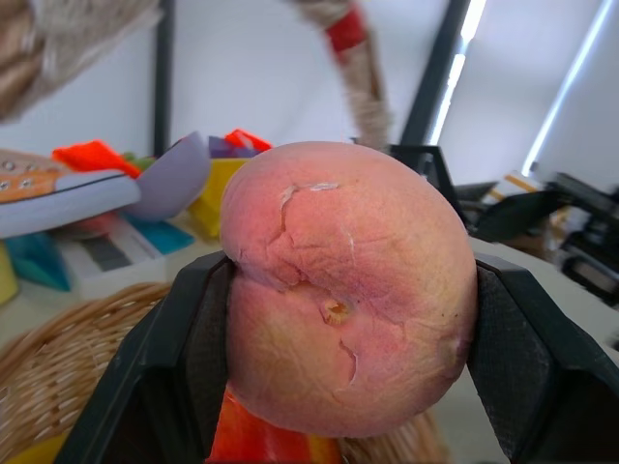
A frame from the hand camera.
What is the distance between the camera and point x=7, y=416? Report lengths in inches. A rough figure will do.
7in
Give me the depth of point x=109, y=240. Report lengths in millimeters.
414mm
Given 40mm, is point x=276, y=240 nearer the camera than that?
No
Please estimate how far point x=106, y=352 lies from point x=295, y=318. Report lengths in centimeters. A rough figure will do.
19cm
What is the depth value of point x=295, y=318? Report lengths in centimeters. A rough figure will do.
8cm
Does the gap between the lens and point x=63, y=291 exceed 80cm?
No
